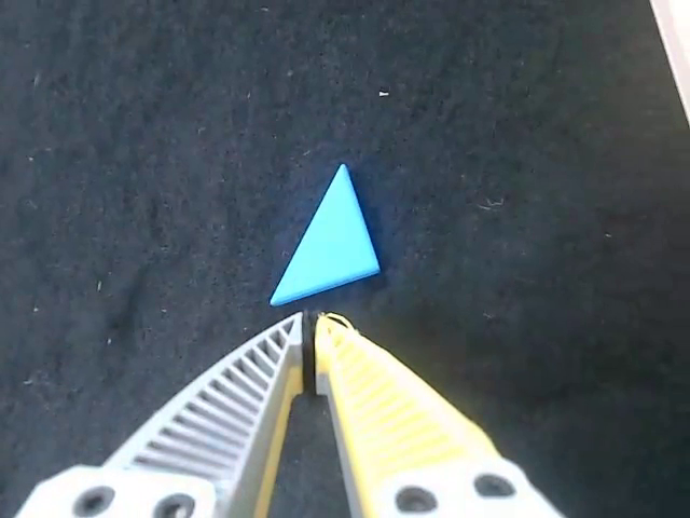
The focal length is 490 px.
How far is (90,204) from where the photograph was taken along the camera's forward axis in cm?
16.8

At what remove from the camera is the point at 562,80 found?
145 mm

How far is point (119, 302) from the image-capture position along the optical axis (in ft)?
0.523

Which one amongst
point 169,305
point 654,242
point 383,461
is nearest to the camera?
point 383,461

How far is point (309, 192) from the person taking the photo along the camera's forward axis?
0.504ft

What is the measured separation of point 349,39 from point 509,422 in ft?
0.413

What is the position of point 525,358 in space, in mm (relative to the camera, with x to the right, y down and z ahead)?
(52, 29, 134)

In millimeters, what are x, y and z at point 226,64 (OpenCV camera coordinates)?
(-36, -64, 167)

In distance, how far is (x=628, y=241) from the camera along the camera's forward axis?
0.135 meters

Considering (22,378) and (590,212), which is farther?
(22,378)

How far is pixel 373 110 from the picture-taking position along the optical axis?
155 millimetres

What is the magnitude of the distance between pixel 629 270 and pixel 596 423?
0.137 ft

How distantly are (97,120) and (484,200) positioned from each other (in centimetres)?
13.4

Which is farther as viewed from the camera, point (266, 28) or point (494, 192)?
point (266, 28)

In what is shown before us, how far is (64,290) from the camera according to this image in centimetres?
16.4

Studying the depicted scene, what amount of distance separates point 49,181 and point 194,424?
125 mm

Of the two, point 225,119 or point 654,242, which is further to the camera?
point 225,119

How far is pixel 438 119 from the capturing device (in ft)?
0.493

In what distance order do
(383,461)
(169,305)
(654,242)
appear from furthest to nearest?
(169,305)
(654,242)
(383,461)

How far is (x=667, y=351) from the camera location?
0.128m

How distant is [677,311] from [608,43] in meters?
0.079

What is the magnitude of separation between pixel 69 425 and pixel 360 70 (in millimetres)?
146

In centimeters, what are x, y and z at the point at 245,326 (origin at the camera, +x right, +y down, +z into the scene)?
(-2.7, 2.3, 15.0)
